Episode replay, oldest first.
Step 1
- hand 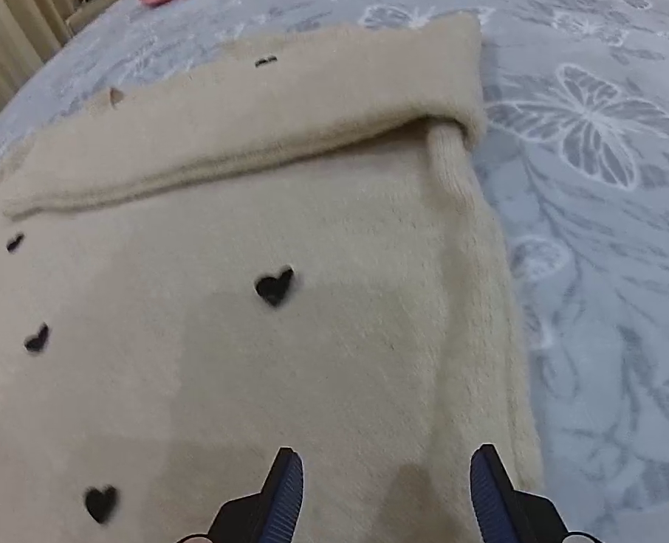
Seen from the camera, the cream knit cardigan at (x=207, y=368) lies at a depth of 18.7 centimeters.
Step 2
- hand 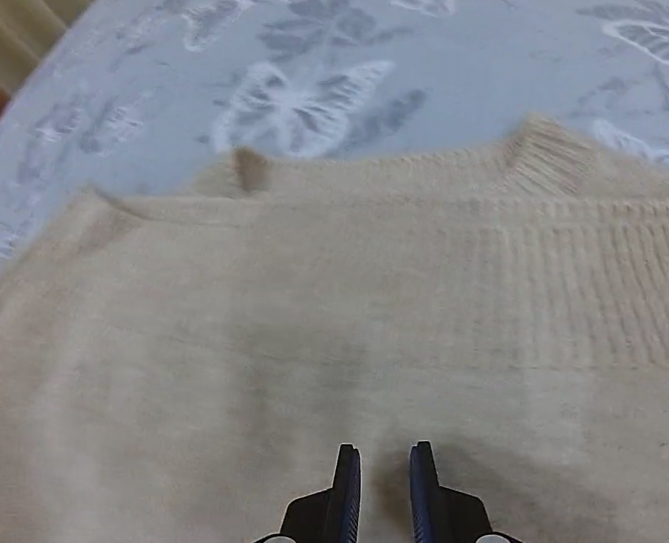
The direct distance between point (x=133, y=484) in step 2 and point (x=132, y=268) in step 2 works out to 10.2 centimeters.
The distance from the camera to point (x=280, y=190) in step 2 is 21.3 centimeters.
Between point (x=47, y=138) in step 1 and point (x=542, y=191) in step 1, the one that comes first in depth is point (x=542, y=191) in step 1.
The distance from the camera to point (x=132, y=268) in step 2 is 20.7 centimeters.
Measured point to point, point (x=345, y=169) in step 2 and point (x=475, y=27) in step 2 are 13.9 centimeters apart.
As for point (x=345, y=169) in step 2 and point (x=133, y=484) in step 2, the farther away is point (x=345, y=169) in step 2.
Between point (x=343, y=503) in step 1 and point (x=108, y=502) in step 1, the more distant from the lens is point (x=108, y=502) in step 1.
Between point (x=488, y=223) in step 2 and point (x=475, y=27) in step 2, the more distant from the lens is point (x=475, y=27) in step 2.
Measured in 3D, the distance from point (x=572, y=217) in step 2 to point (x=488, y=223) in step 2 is 3.1 centimeters.
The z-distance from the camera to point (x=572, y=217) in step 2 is 14.8 centimeters.
